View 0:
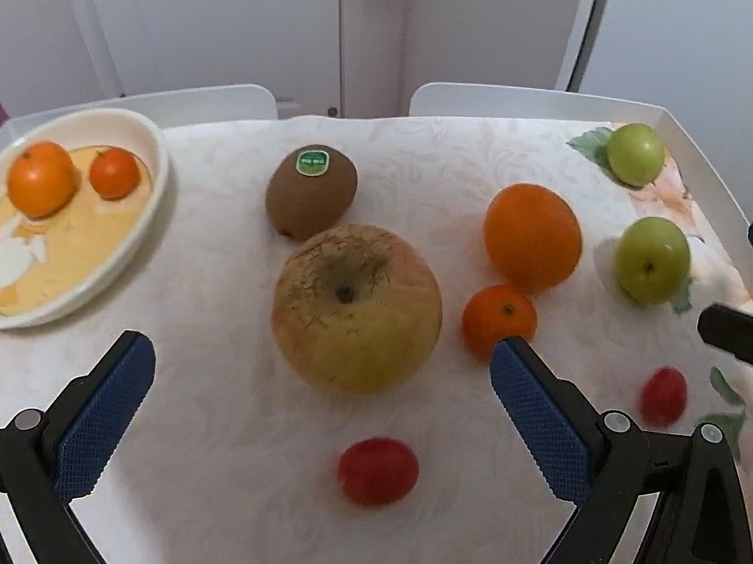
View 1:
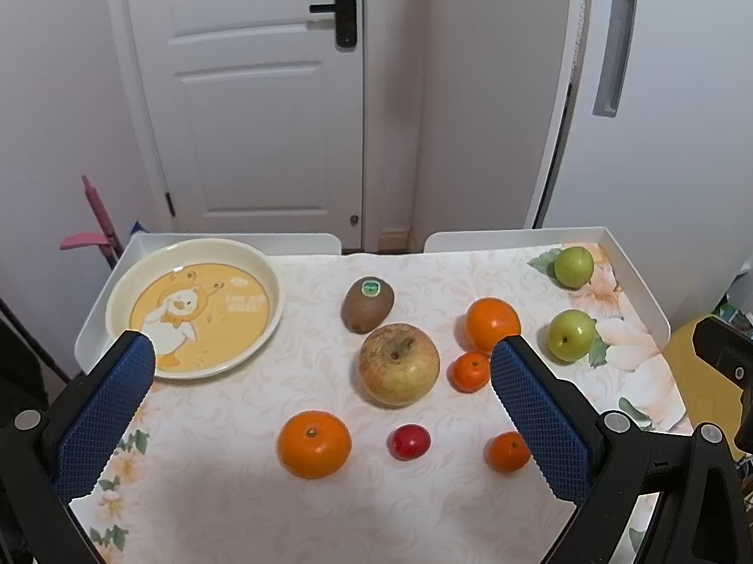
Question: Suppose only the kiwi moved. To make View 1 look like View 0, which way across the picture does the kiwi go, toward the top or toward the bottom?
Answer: toward the top

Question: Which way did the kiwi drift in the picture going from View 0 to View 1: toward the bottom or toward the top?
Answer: toward the bottom

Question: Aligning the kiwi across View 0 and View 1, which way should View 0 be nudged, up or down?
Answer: down

